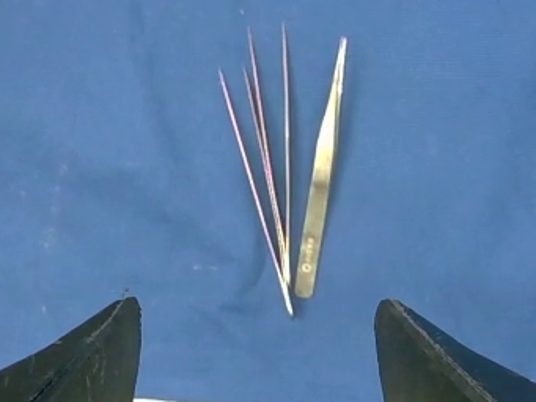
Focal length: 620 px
**Side of the tweezers at (321, 179) with respect to the end effector: left or right?**
Right

**Would a 8 centimeters advance of the TCP along its approach vector fall short of the tweezers at (321, 179)? (yes/no)**
Yes

